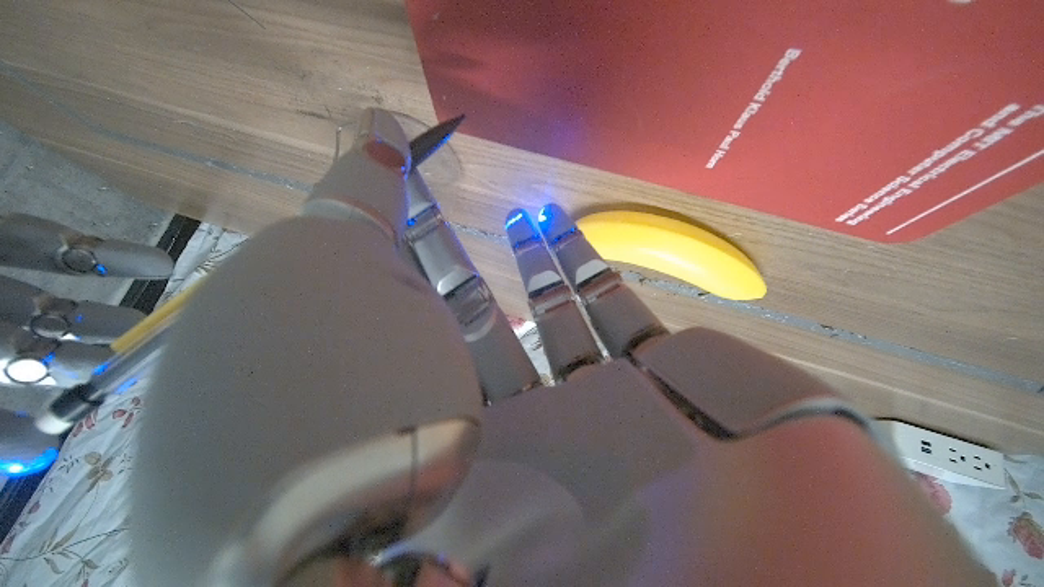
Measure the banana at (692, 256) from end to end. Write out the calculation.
True span ≈ 14.0 cm
Edge pixels: (579, 219), (762, 279)
Span in the image = √((762 − 579)² + (279 − 219)²) = 193 px
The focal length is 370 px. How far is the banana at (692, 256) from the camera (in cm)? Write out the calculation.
Depth = focal length × true span / span in the image = 370 × 14.0 / 193 = 26.8 cm
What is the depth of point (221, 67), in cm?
26.6
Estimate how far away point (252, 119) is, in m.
0.316
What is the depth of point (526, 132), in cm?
18.1
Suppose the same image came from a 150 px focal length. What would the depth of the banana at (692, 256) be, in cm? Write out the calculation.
Depth = focal length × true span / span in the image = 150 × 14.0 / 193 = 10.9 cm
